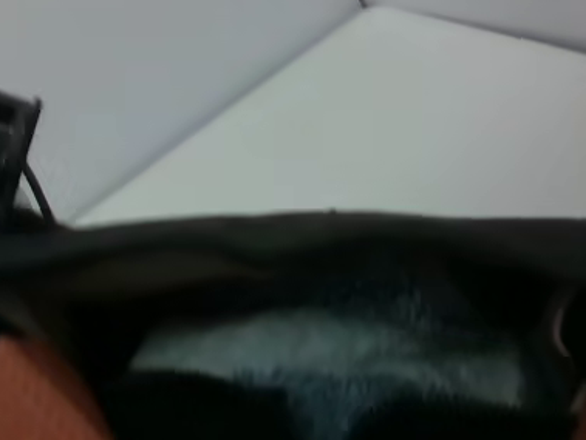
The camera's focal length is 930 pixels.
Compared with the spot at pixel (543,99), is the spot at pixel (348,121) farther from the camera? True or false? true
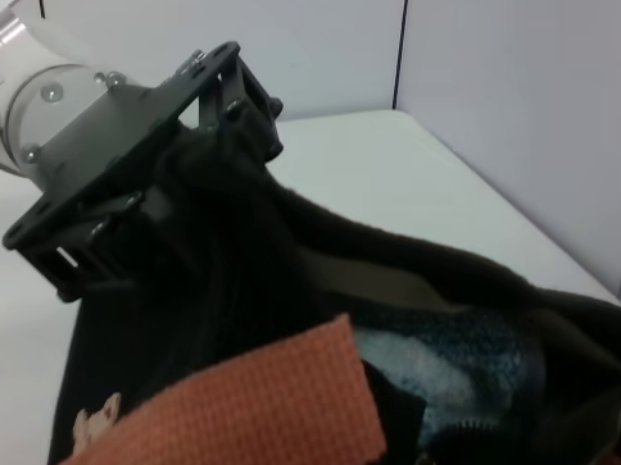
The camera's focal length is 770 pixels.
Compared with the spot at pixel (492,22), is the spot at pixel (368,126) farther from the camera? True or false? true
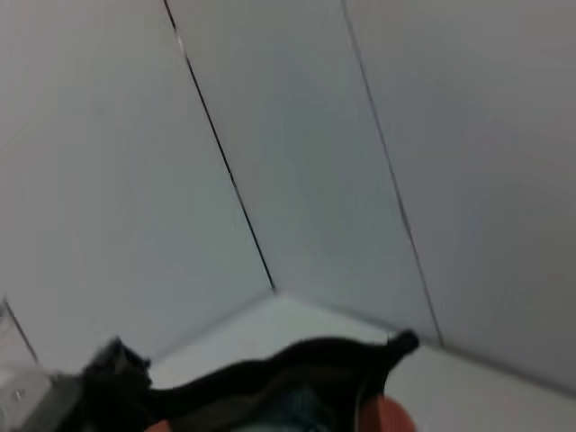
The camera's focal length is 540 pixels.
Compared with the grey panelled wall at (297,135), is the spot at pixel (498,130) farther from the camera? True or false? false
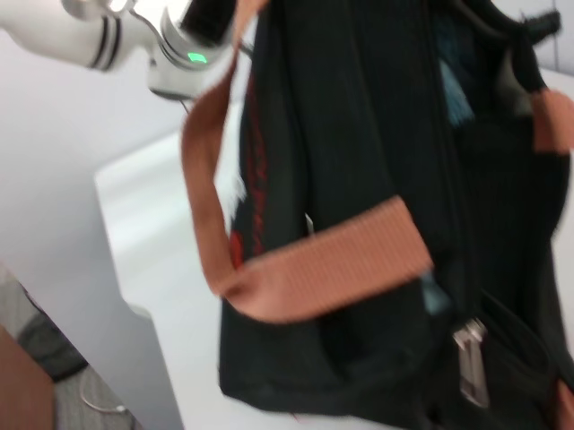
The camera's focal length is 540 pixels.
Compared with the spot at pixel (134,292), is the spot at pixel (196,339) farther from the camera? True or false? false
